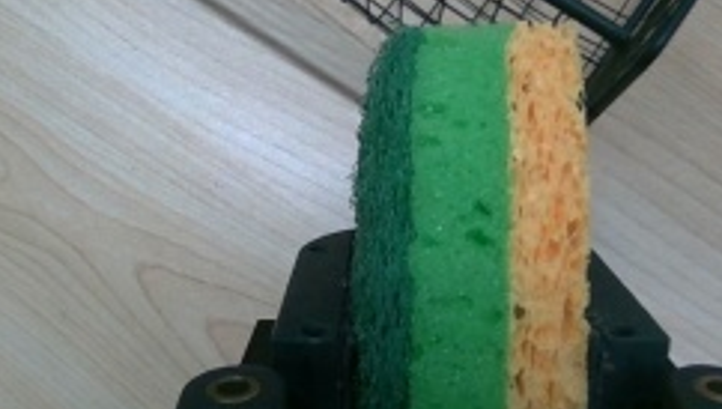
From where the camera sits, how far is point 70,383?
196 mm

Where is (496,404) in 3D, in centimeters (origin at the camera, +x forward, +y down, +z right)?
(6.7, 2.1, 1.4)

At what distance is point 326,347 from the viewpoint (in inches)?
2.93

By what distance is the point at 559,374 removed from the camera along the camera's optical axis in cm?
6.8

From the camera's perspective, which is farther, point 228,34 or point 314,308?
point 228,34

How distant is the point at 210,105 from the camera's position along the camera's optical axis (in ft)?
0.700

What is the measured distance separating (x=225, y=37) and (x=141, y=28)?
0.028 m

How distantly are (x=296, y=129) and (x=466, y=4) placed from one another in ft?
0.230

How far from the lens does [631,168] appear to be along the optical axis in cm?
20.2

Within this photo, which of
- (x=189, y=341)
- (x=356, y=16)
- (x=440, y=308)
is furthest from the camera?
(x=356, y=16)

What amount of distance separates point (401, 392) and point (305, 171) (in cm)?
14.3

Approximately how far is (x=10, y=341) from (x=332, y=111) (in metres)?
0.122

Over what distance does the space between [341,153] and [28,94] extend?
10.5 centimetres

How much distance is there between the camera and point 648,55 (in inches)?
5.14

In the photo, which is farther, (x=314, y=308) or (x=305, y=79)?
(x=305, y=79)

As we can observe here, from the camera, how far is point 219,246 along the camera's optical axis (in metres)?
0.203

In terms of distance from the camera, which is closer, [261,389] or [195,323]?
[261,389]

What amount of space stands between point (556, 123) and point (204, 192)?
151mm

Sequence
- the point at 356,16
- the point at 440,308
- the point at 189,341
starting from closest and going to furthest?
the point at 440,308
the point at 189,341
the point at 356,16

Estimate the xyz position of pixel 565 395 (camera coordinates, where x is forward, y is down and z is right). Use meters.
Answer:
(0.068, 0.020, 0.022)

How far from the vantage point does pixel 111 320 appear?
0.199 m

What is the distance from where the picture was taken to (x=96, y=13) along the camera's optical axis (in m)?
0.223

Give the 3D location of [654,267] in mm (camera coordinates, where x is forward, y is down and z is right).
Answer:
(194, 19, 90)
